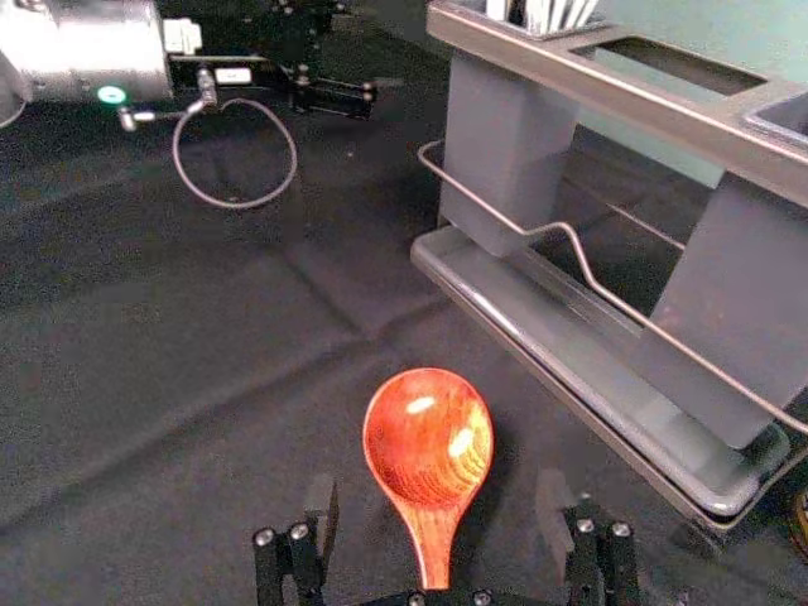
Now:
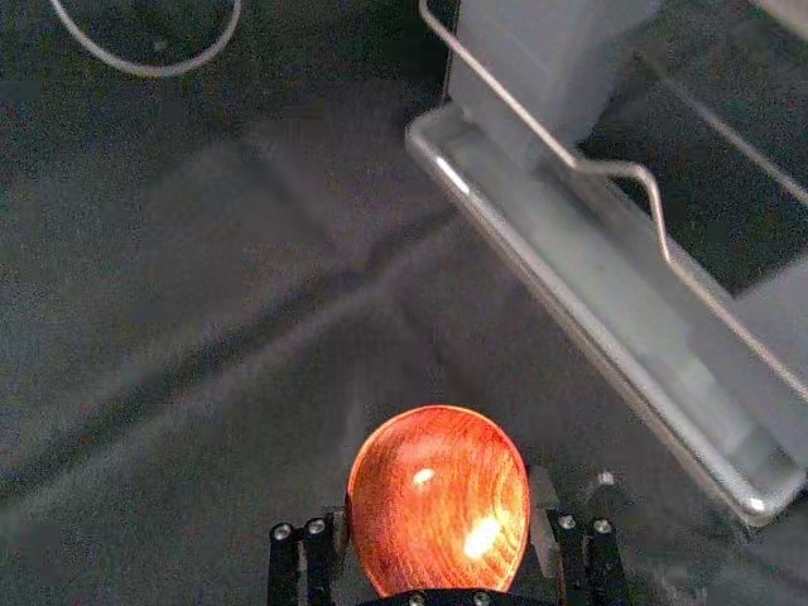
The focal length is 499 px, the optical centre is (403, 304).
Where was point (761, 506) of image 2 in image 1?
[725, 506]
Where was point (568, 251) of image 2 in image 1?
[541, 324]
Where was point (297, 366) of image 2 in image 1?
[318, 411]
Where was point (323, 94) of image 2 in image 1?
[350, 227]
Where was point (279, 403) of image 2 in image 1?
[301, 439]
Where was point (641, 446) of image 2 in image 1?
[619, 475]
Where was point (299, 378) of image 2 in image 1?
[320, 420]
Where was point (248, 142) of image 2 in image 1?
[290, 255]
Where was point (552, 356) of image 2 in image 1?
[535, 404]
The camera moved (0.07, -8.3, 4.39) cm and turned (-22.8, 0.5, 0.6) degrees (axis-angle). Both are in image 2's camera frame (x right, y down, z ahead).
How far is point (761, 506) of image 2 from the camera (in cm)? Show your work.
Match in image 1: (725, 506)
Lens distortion: small
With the camera's turn undone = (725, 506) rotated by (22.8, -0.5, -0.6) degrees = (697, 294)
Disparity in y = 294 - 506 = -212 px
Pixels from centre = 294 - 304 = -10 px
Depth = (focal length × move down - pixels from centre × move ahead) / disparity = (499 × (-8.3) - (-10) × 4.39) / (-212) = (-4141.7 - (-43.9)) / (-212) = -4097.8 / (-212) = 19.3 cm
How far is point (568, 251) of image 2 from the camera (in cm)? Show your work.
Match in image 1: (541, 324)
Lens distortion: small
With the camera's turn undone = (541, 324) rotated by (22.8, -0.5, -0.6) degrees = (545, 116)
Disparity in y = 116 - 251 = -135 px
Pixels from centre = 116 - 304 = -188 px
Depth = (focal length × move down - pixels from centre × move ahead) / disparity = (499 × (-8.3) - (-188) × 4.39) / (-135) = (-4141.7 - (-825.32)) / (-135) = -3316.38 / (-135) = 24.6 cm
